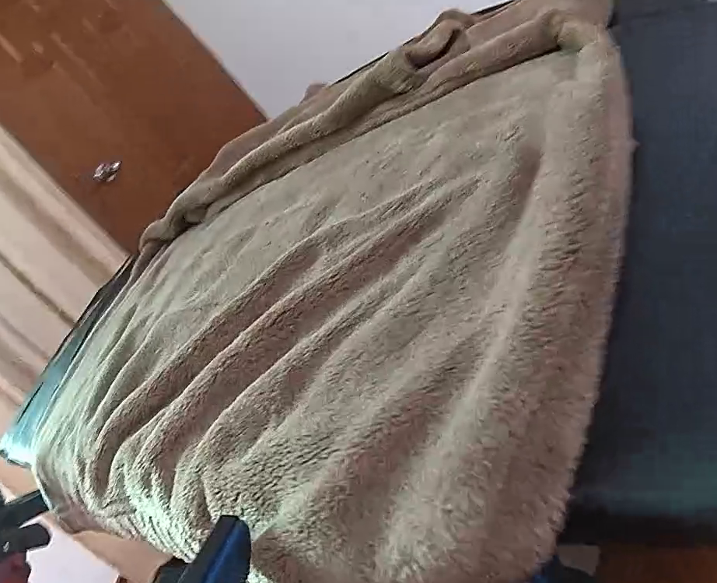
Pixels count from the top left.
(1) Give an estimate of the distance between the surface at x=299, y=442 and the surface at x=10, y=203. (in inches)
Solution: 53.6 in
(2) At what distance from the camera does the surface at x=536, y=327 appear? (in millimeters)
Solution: 108 mm
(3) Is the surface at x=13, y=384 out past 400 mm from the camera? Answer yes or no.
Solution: Yes
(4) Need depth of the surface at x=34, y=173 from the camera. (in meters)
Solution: 1.158 m
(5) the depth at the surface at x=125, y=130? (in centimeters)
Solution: 161.3 cm
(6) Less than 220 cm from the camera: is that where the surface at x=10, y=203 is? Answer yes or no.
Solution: Yes
